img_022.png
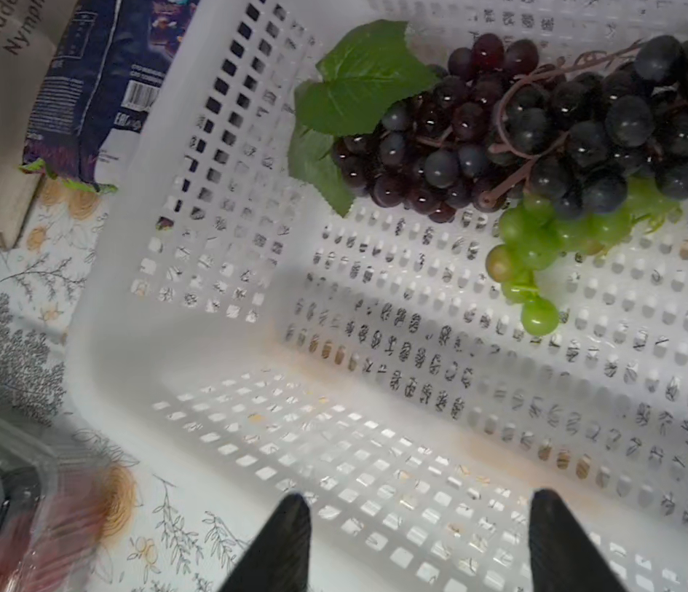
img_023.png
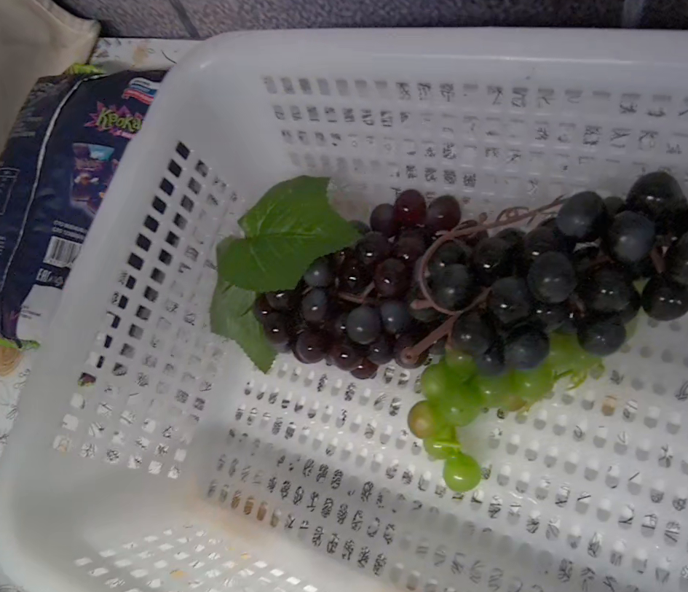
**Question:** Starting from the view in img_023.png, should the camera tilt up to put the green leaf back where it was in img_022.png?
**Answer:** no

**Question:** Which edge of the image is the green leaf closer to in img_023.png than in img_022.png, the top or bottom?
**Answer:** bottom

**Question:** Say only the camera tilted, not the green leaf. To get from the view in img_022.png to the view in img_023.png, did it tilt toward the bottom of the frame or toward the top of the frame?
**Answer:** toward the top of the frame

